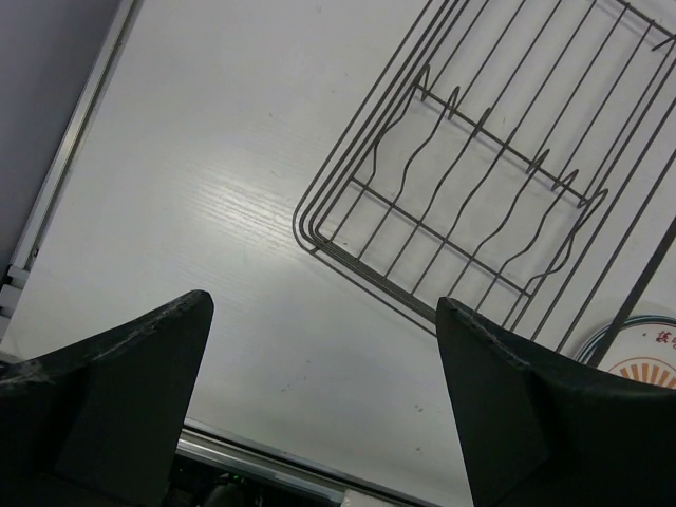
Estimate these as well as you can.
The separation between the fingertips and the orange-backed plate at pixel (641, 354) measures 0.410 metres.
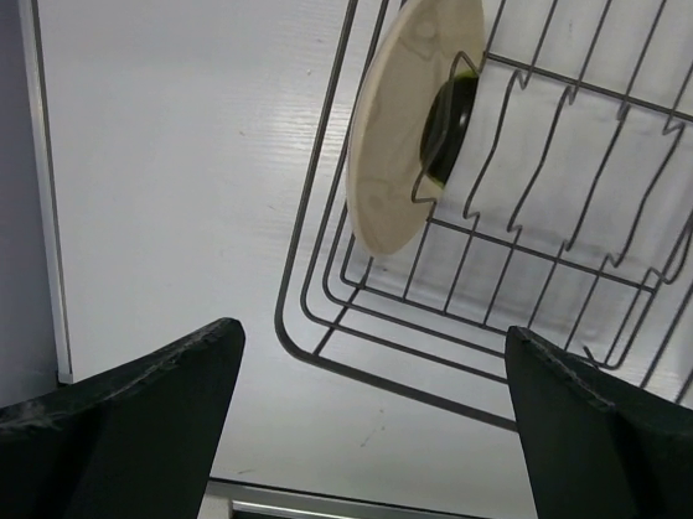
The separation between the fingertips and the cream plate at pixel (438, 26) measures 0.165 metres.
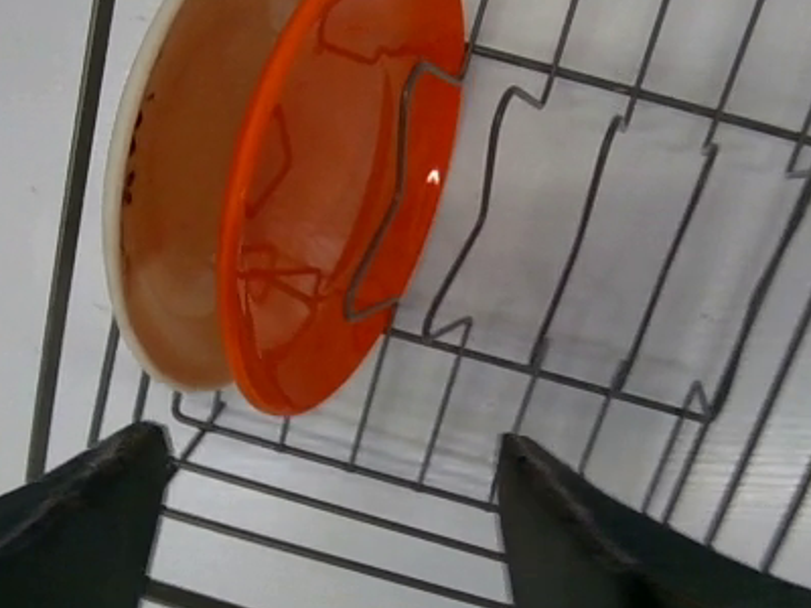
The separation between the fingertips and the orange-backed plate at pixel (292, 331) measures 0.110 metres.
